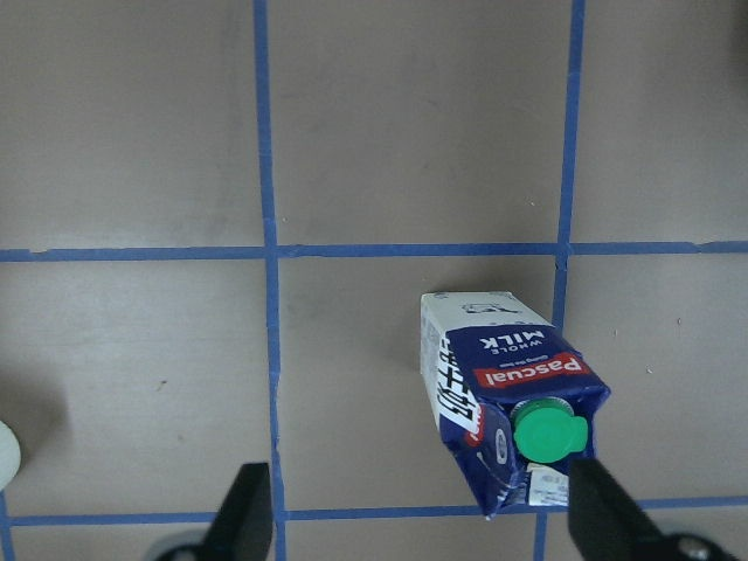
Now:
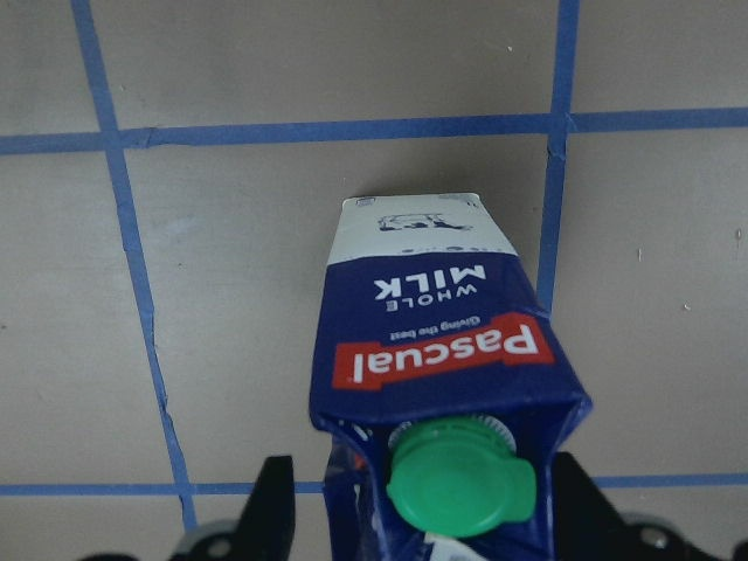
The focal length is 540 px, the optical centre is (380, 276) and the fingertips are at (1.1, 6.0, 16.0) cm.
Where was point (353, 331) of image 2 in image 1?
[479, 363]
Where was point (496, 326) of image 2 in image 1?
[557, 359]
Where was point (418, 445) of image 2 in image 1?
[529, 412]
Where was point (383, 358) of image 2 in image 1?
[501, 375]
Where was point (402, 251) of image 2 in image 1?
[490, 324]
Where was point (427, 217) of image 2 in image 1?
[492, 306]
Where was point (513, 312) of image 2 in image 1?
[564, 352]
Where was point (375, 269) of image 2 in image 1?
[478, 333]
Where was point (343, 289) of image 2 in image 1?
[463, 343]
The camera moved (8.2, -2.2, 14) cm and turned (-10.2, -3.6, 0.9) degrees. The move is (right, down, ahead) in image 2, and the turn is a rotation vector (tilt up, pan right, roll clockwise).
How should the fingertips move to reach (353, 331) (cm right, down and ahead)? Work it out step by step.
Same point in image 1: (479, 363)
Lens distortion: small
Without the rotation = (479, 363) rotated by (10.2, 3.6, -0.9) degrees = (514, 265)
Shift in x = 514 - 353 = 161 px
Pixels from centre = 514 - 380 = 134 px
Depth = (focal length * move right - pixels from centre * move ahead) / shift = (540 * 8.2 - 134 * 14) / 161 = (4428 - 1876) / 161 = 2552 / 161 = 15.9 cm
Right of the camera = (x - centre x) * depth / focal length = (353 - 380) * 15.9 / 540 = -0.8 cm
Down from the camera = (y - centre y) * depth / focal length = (331 - 276) * 15.9 / 540 = 1.6 cm
From the fingertips = (right, down, depth) - fingertips = (-0.8, 1.6, 15.9) - (1.1, 6.0, 16.0) = (-1.9, -4.4, -0.1) cm
Between the fingers? no
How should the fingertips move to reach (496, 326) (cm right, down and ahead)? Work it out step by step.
Same point in image 1: (557, 359)
Lens distortion: small
Without the rotation = (557, 359) rotated by (10.2, 3.6, -0.9) degrees = (594, 260)
Shift in x = 594 - 496 = 98 px
Pixels from centre = 594 - 380 = 214 px
Depth = (focal length * move right - pixels from centre * move ahead) / shift = (540 * 8.2 - 214 * 14) / 98 = (4428 - 2996) / 98 = 1432 / 98 = 14.6 cm
Right of the camera = (x - centre x) * depth / focal length = (496 - 380) * 14.6 / 540 = 3.1 cm
Down from the camera = (y - centre y) * depth / focal length = (326 - 276) * 14.6 / 540 = 1.4 cm
From the fingertips = (right, down, depth) - fingertips = (3.1, 1.4, 14.6) - (1.1, 6.0, 16.0) = (2.0, -4.6, -1.4) cm
Between the fingers? no
